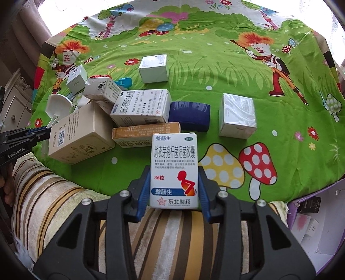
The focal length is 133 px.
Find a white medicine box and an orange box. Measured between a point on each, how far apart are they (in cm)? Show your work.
White medicine box: pixel (174, 169), depth: about 10.8 cm
Orange box: pixel (144, 131), depth: about 14.1 cm
Gap across the image: about 4.6 cm
Depth gap = 14.1 - 10.8 = 3.3 cm
Distance = sqrt(gap across the image^2 + depth gap^2) = sqrt(4.6^2 + 3.3^2) = 5.7 cm
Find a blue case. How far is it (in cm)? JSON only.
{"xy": [189, 116], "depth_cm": 15.1}
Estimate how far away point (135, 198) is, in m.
0.074
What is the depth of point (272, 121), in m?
0.160
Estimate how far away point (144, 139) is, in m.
0.144
